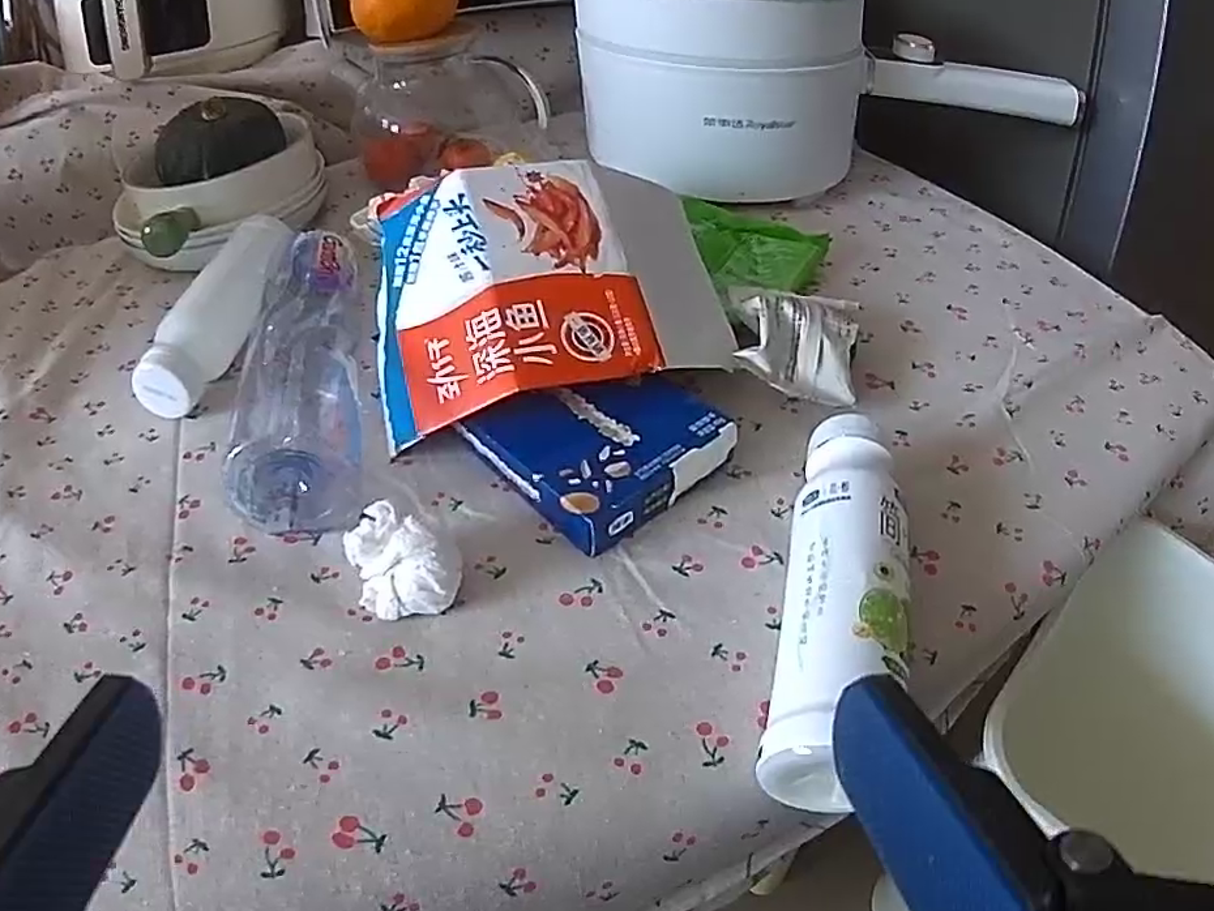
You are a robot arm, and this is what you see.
[request] Setting something down next to the crumpled tissue but not between the white lime-drink bottle @ [843, 603] and the crumpled tissue, which side of the crumpled tissue should it go, right or left?
[reply] left
[request] If you traced a finger across the picture starting from its right side, would it hit the crumpled tissue after the white lime-drink bottle @ [843, 603]?
[reply] yes
[request] Would cropping away the left half of the photo leave the silver wrapper in it?
[reply] yes
[request] Would lifting the silver wrapper straight up in the picture leave it on the left side of the image?
[reply] no
[request] If the camera may only move in a straight line, which of the silver wrapper or the white lime-drink bottle @ [843, 603] is the shorter trip to bump?
[reply] the white lime-drink bottle
[request] From which side should air be blown at the small white bottle @ [210, 316] to move it away from the photo's middle, right or left?
[reply] right
